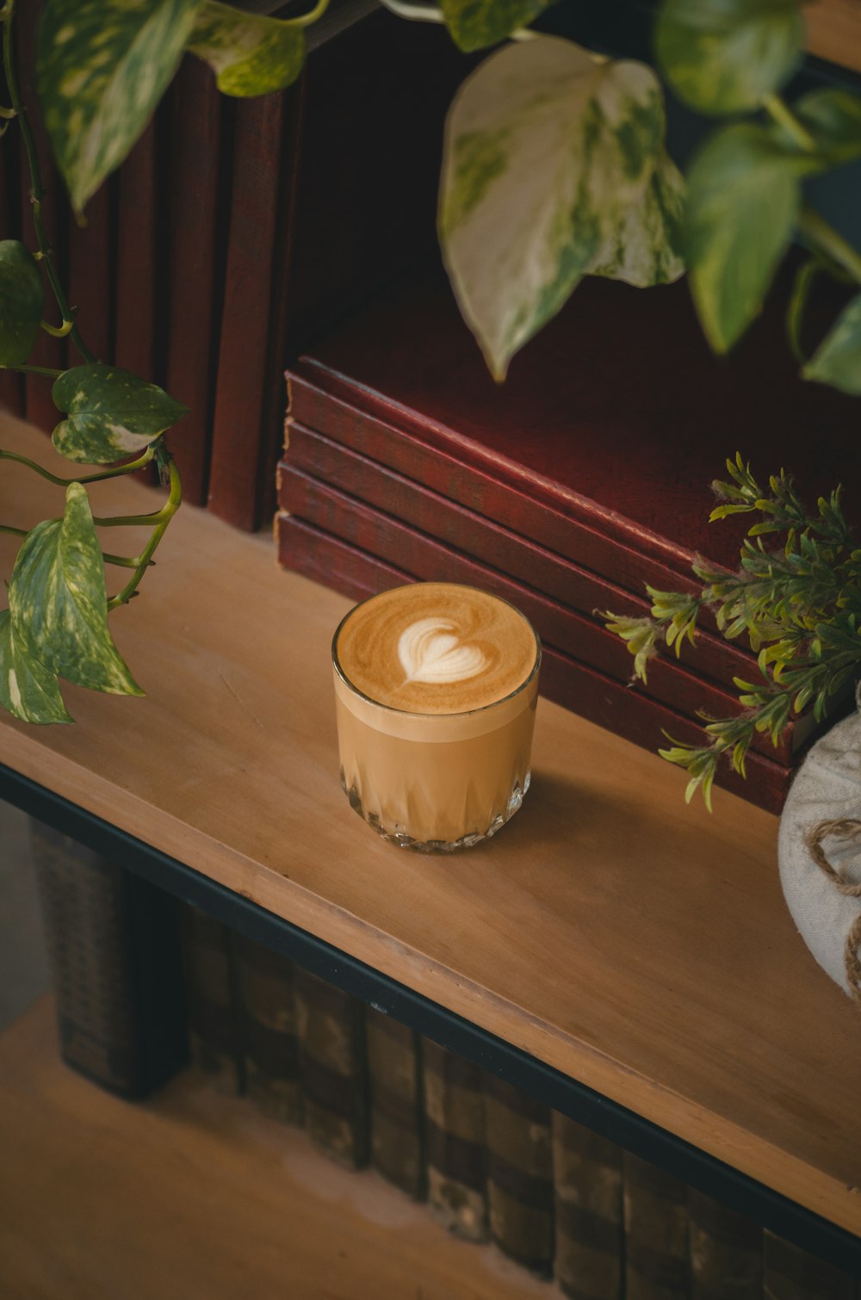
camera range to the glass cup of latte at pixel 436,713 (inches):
32.0
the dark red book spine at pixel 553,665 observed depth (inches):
36.3
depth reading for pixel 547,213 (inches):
22.7
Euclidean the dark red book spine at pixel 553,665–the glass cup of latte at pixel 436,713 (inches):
4.8
